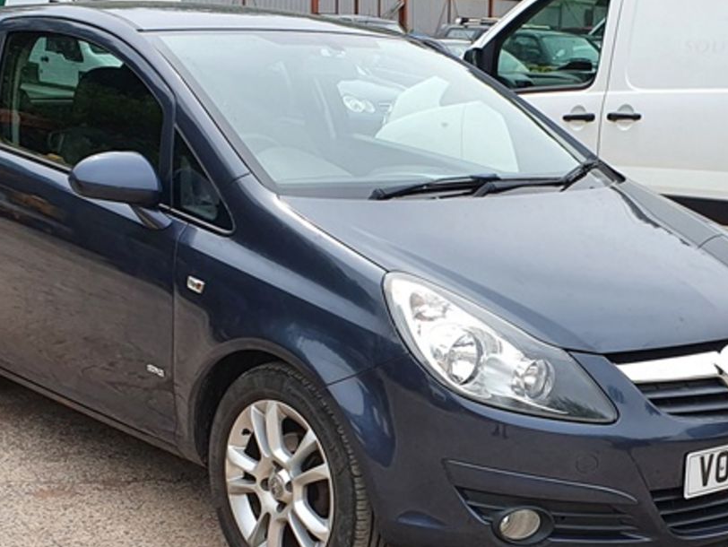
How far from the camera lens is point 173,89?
4.05 m

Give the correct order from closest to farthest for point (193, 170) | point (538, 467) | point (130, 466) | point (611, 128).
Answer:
1. point (538, 467)
2. point (193, 170)
3. point (130, 466)
4. point (611, 128)

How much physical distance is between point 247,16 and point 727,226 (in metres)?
2.75

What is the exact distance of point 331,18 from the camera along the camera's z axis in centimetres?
504

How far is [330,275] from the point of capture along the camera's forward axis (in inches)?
135

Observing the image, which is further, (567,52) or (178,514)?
(567,52)

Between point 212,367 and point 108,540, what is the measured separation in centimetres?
67

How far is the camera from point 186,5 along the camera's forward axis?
4.82 meters

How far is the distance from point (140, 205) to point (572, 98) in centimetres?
369

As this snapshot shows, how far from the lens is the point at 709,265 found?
3709 millimetres

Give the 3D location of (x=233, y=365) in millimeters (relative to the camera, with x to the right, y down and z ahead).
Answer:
(-348, 249, 3685)

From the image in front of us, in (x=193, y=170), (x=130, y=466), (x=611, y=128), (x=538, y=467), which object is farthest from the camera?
(x=611, y=128)

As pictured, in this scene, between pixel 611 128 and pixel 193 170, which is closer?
pixel 193 170

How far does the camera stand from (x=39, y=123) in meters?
4.54

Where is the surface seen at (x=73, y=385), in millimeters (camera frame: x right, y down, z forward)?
(-896, 351, 4300)

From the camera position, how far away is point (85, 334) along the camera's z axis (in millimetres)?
4181

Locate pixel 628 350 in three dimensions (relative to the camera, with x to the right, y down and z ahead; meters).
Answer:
(0.64, 0.18, 3.22)

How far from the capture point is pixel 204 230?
12.4ft

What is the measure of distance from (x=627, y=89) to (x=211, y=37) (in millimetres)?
3068

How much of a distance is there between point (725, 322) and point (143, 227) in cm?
165

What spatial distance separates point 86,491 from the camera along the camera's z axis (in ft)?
14.3

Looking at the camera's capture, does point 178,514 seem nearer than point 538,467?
No

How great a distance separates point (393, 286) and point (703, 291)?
848 millimetres
